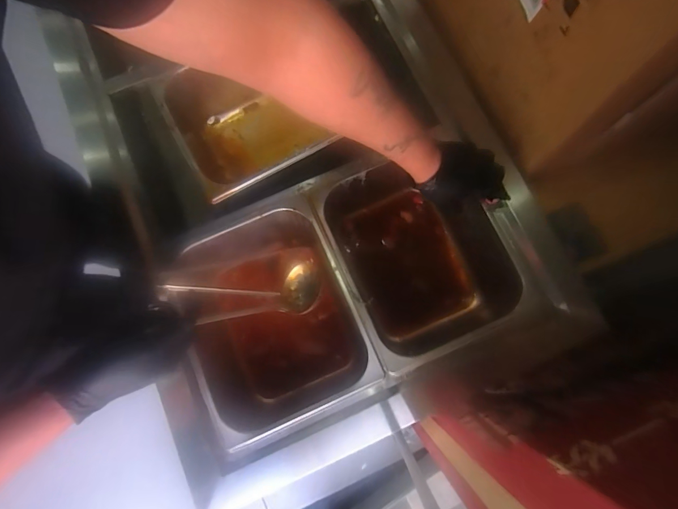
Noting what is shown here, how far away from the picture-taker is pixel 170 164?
73.6cm

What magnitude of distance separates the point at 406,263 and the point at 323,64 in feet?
1.470

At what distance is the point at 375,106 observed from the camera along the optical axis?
0.379 meters

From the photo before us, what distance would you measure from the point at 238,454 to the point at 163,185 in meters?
0.514

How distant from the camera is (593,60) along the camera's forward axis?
1.311 feet

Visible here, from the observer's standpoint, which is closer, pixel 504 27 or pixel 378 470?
pixel 504 27

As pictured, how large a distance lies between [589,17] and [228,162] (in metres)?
0.633

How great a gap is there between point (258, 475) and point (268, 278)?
0.314m

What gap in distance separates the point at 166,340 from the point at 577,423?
1.630ft

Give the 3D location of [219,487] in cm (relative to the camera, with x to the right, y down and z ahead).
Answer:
(-16.2, 31.6, 49.6)

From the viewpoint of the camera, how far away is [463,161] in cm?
52.7

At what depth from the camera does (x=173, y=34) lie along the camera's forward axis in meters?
0.242

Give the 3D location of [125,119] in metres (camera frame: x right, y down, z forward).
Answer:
(-0.423, -0.267, 0.725)

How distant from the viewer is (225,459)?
50.8cm

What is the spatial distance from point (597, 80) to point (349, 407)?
50.8 centimetres

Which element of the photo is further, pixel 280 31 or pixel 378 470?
pixel 378 470

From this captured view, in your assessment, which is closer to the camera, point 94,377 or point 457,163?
point 94,377

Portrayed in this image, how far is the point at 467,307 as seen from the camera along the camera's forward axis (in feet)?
2.164

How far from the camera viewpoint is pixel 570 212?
24.01 inches

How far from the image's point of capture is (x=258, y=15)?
0.898 ft

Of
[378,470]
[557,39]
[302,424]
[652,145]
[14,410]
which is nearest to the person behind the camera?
[14,410]

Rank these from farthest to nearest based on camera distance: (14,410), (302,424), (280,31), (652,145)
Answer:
(652,145) > (302,424) > (14,410) > (280,31)

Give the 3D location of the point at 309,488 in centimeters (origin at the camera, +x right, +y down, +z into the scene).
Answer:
(-9.8, 78.1, 122.2)
